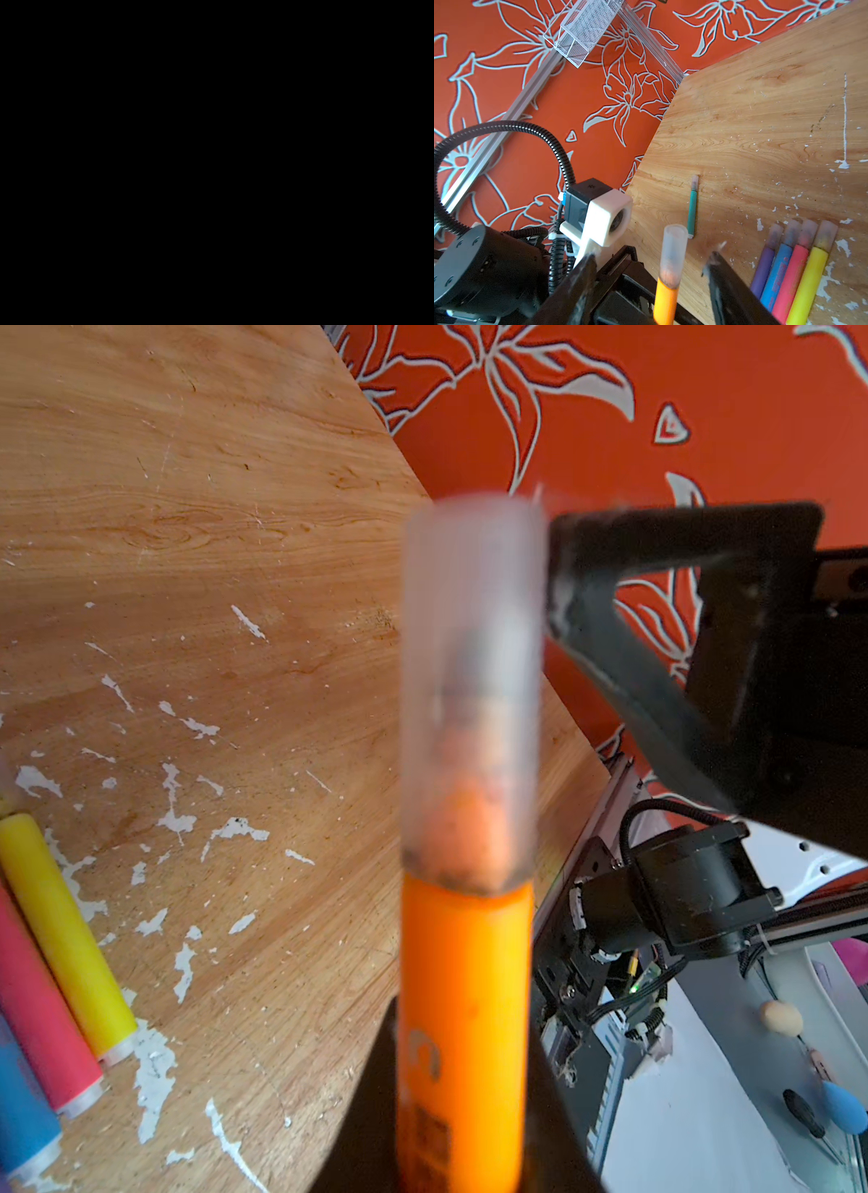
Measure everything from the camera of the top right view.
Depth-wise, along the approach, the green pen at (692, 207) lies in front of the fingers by 25.2 centimeters.
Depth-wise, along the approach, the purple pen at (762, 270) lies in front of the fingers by 10.1 centimeters.
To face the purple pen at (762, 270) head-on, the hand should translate 16.1 centimeters right and 16.5 centimeters down.
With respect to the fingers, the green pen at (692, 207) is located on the right.
